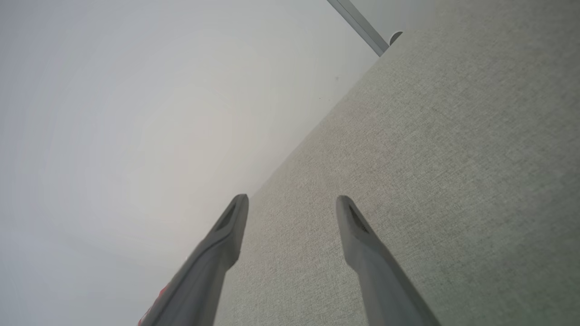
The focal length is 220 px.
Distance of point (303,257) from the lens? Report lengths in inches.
About 9 inches.
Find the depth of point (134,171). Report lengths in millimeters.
Somewhere near 653 millimeters.
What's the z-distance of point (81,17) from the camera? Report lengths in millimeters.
Somewhere near 418 millimeters.
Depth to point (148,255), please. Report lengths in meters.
0.86 meters or so.
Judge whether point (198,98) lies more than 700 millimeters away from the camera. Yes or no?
No.
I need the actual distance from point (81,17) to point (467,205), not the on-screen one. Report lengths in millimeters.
The distance is about 668 millimeters.
